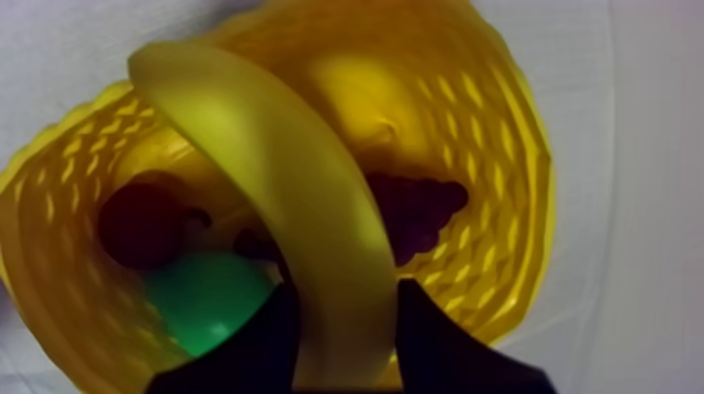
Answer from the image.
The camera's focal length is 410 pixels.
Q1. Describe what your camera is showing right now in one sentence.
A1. A banana is between the dark gripper fingers above a yellow basket holding purple grapes, a round dark red item and a smooth green item.

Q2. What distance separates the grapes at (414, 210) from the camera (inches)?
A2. 8.5 inches

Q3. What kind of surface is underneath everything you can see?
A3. Everything is on a plain, whitish surface that looks like cloth.

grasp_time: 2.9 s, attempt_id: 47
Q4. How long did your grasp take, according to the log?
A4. 2.9 s

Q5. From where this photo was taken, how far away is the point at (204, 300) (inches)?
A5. 7.1 inches

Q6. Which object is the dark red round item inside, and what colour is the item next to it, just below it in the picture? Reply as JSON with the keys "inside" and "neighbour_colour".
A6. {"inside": "basket", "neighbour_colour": "green"}

